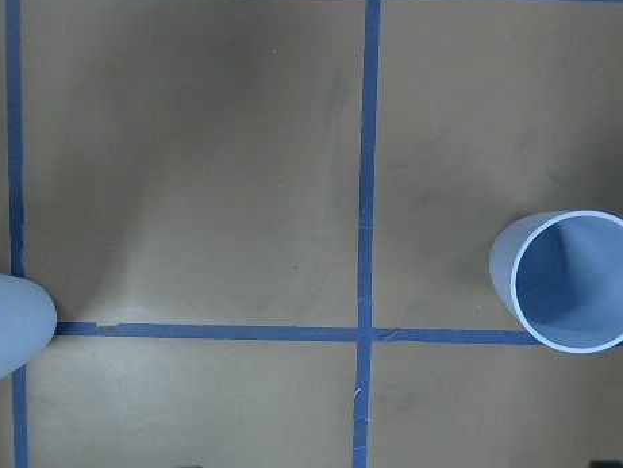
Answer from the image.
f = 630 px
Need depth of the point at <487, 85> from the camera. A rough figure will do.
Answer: The camera is 42 centimeters from the point at <487, 85>.
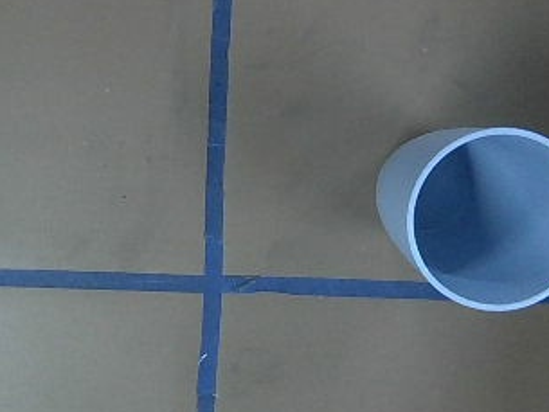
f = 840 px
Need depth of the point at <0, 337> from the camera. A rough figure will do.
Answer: The camera is 45 centimeters from the point at <0, 337>.
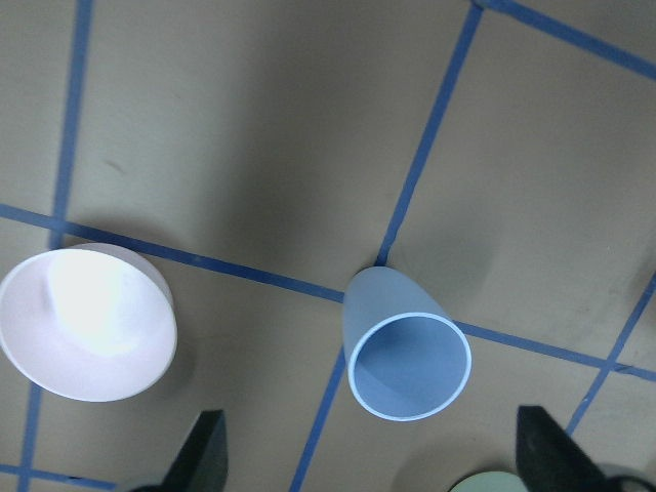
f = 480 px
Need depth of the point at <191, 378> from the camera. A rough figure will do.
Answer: The camera is 40 centimeters from the point at <191, 378>.
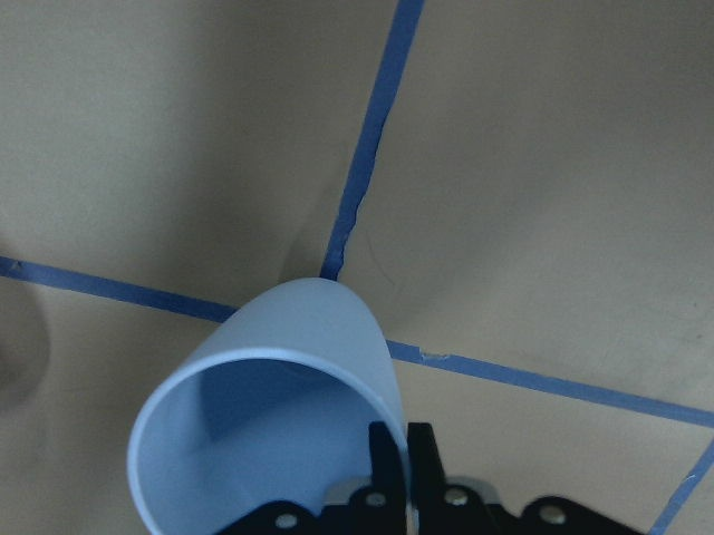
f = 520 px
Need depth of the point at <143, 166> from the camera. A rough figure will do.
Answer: The camera is 22 centimeters from the point at <143, 166>.
